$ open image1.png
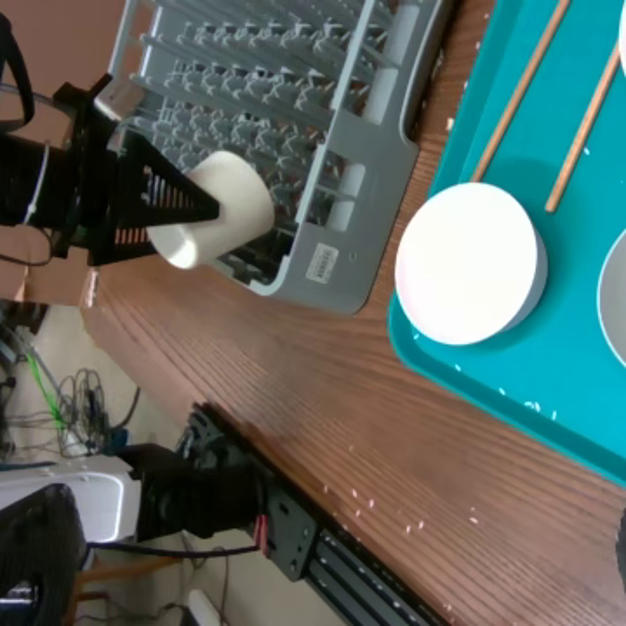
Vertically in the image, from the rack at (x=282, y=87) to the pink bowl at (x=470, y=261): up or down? down
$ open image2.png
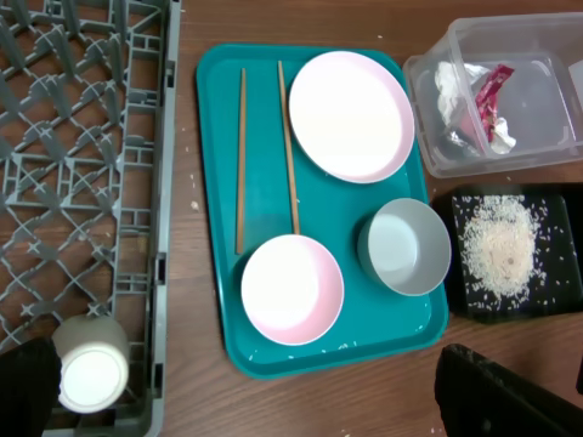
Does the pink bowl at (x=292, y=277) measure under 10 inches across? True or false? true
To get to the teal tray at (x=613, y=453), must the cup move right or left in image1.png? right
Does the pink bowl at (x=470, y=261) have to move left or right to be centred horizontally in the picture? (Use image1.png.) left
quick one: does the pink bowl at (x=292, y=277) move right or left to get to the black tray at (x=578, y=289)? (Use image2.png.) right
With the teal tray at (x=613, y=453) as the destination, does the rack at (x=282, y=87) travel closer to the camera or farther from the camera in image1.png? closer
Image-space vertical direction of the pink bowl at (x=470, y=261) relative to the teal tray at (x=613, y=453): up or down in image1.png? up
